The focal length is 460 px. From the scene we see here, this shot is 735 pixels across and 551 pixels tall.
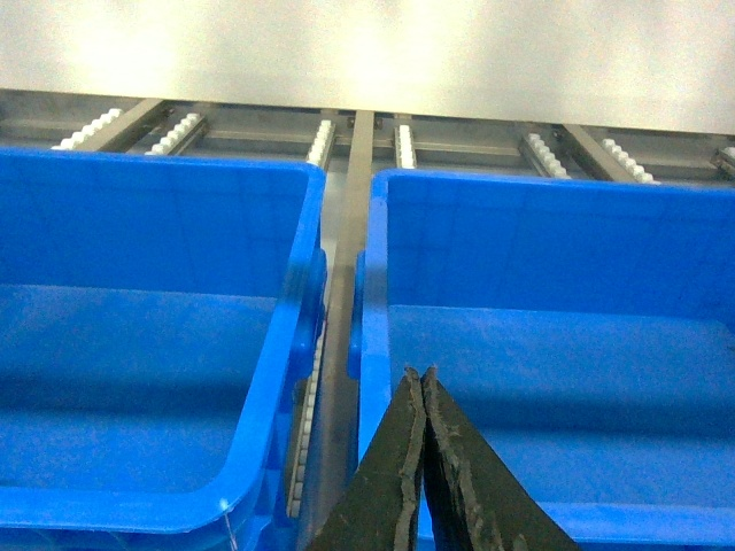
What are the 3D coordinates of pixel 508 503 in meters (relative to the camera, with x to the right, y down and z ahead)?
(0.019, 0.031, 0.065)

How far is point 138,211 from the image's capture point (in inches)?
17.38

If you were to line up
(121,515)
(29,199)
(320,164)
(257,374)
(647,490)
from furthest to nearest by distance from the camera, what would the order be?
(320,164) → (29,199) → (647,490) → (257,374) → (121,515)

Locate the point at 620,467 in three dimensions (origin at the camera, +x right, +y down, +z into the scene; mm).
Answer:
(207, 152, 385)

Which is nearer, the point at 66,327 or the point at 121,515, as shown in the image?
the point at 121,515

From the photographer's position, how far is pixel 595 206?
43.5cm

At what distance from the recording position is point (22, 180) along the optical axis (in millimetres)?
425

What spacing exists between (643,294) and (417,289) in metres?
0.25

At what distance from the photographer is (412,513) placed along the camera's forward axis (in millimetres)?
64

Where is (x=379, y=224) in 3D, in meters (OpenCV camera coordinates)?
(0.004, -0.048, 0.356)

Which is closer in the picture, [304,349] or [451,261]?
[304,349]

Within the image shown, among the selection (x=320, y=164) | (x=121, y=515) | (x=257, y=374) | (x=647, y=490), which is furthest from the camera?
(x=320, y=164)

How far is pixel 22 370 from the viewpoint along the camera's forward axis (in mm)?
426

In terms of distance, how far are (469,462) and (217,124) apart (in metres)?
1.09

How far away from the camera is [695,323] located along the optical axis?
51.9 cm

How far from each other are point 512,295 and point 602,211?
12.4 centimetres

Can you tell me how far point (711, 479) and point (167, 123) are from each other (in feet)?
3.56

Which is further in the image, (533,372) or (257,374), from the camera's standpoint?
(533,372)

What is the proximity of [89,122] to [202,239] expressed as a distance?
0.82 m

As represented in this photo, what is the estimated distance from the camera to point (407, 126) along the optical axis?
3.288ft

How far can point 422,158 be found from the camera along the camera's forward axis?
103.2cm

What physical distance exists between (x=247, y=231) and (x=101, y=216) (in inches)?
5.60

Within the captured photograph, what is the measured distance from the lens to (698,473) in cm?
38.5
